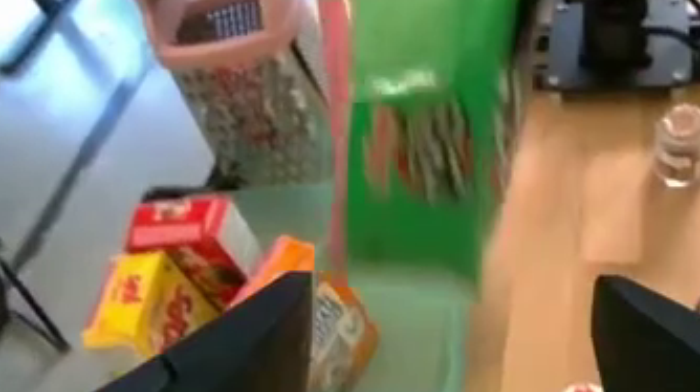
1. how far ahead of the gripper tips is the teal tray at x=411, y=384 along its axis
approximately 12.7 inches
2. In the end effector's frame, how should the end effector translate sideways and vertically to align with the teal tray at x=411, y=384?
0.3 inches right, 9.9 inches down
